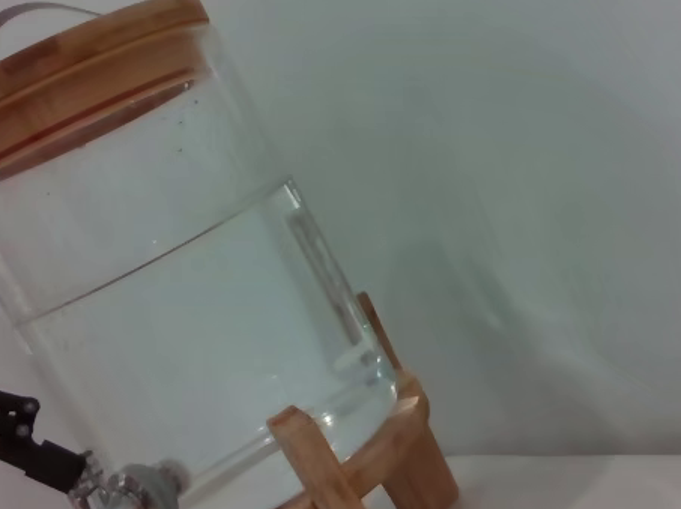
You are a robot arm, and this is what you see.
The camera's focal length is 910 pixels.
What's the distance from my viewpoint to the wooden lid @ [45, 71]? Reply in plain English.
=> The wooden lid @ [45, 71] lies at roughly 36.3 cm from the camera.
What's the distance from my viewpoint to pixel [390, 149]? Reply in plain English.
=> Pixel [390, 149] lies at roughly 52.7 cm from the camera.
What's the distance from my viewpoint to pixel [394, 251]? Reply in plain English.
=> Pixel [394, 251] lies at roughly 56.7 cm from the camera.
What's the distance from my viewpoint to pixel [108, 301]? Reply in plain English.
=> Pixel [108, 301] lies at roughly 39.5 cm from the camera.
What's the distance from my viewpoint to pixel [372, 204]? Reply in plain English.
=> Pixel [372, 204] lies at roughly 56.0 cm from the camera.
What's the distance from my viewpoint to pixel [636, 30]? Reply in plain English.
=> Pixel [636, 30] lies at roughly 39.7 cm from the camera.
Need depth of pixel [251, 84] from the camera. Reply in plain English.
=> Looking through the camera, pixel [251, 84] is about 57.8 cm away.
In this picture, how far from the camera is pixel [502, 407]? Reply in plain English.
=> The estimated depth of pixel [502, 407] from the camera is 57.0 cm.
